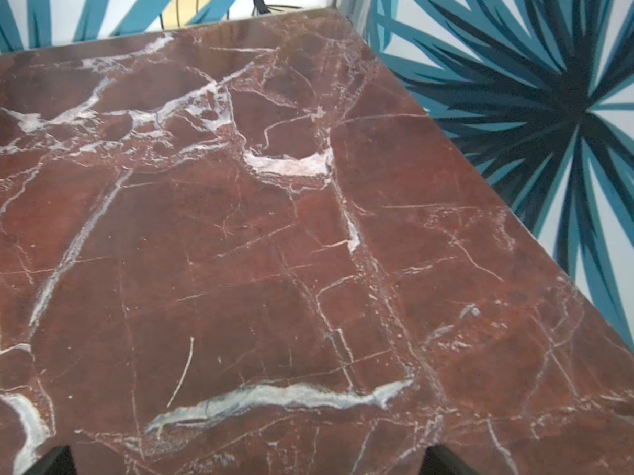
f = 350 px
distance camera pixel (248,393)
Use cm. 16.7 centimetres
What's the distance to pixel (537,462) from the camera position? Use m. 0.181 metres
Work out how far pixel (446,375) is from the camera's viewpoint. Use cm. 19.6 centimetres
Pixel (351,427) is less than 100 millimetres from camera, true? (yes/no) No
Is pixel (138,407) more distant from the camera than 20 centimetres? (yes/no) No
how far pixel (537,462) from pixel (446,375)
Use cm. 4.9 centimetres
